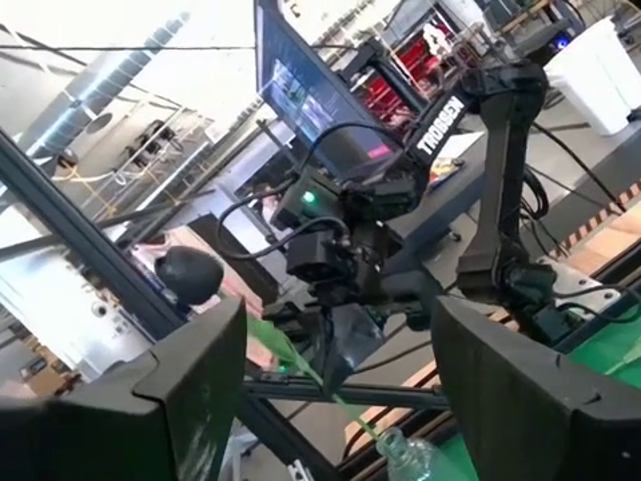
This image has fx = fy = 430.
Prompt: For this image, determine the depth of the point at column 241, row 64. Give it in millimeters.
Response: 4562 millimeters

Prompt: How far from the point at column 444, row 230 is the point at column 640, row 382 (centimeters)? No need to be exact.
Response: 50 centimeters

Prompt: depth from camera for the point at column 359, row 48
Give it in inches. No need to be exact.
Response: 49 inches

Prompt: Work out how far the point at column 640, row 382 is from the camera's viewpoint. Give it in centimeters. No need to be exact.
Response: 44 centimeters

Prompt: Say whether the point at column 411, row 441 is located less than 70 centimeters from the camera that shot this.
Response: yes

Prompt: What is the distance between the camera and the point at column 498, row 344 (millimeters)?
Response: 79 millimeters

